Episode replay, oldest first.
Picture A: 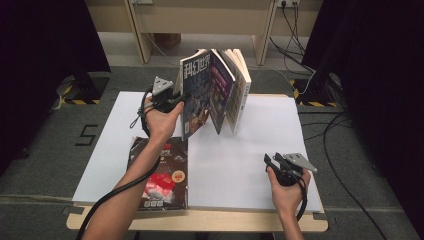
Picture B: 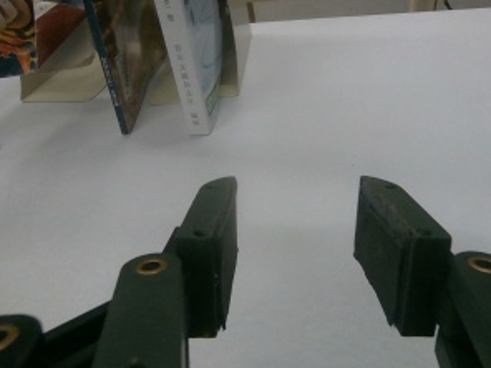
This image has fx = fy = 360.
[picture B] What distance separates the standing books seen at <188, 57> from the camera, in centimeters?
Approx. 23.6 centimeters

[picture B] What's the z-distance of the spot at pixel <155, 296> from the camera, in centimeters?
Approx. 6.3 centimeters

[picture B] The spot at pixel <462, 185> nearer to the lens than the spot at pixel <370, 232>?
Nope

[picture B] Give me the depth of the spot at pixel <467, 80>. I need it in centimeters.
Approx. 27.2 centimeters

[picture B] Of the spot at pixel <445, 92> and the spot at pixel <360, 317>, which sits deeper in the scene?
The spot at pixel <445, 92>

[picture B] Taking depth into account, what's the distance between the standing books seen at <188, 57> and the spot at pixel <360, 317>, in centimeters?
Approx. 18.5 centimeters

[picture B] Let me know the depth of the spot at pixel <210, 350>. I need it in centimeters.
Approx. 16.0 centimeters

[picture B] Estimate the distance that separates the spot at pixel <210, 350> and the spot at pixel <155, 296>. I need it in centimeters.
Approx. 11.2 centimeters

